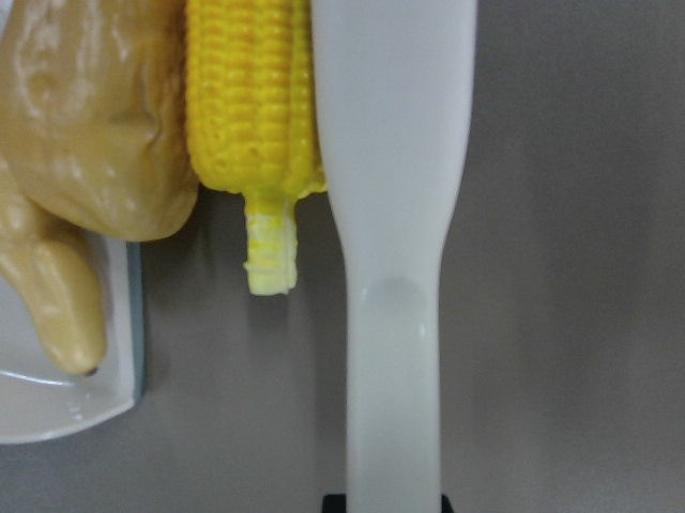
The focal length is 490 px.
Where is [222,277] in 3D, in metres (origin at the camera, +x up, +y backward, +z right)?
(-0.009, -0.193, -0.047)

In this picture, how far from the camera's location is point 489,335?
0.177 m

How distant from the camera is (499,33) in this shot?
16.4 centimetres

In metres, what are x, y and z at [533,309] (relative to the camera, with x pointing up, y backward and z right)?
(-0.019, -0.173, 0.066)

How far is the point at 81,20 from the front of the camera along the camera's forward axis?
5.21 inches

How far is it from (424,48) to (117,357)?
168 mm

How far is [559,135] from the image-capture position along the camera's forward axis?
0.164 m

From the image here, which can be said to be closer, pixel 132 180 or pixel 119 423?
pixel 132 180

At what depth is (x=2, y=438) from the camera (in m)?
0.179

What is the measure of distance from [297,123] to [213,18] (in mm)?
35

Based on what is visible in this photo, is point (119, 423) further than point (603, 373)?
Yes

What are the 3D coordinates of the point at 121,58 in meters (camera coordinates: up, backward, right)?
(0.053, -0.133, -0.060)

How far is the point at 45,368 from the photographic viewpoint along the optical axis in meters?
0.212

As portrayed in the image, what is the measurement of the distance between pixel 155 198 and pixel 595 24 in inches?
5.84

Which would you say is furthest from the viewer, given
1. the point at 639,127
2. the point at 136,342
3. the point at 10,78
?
the point at 136,342

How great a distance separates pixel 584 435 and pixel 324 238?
4.57 inches

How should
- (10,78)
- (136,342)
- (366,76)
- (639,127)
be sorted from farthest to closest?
(136,342), (639,127), (10,78), (366,76)

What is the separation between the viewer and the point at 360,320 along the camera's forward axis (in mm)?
118

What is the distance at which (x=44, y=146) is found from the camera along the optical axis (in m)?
0.139

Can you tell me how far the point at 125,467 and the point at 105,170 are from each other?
0.139m

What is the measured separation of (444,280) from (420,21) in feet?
0.305

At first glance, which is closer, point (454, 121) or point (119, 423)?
point (454, 121)

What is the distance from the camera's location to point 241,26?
0.127 m
